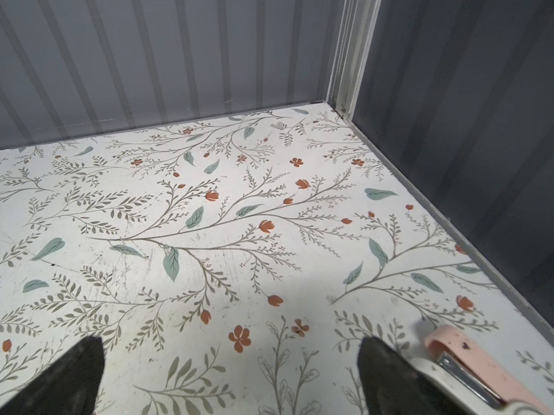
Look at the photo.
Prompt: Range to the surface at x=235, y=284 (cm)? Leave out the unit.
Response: 22.6

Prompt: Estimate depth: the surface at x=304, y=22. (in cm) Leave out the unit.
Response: 40.3

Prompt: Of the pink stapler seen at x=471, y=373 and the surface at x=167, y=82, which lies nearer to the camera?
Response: pink stapler seen at x=471, y=373

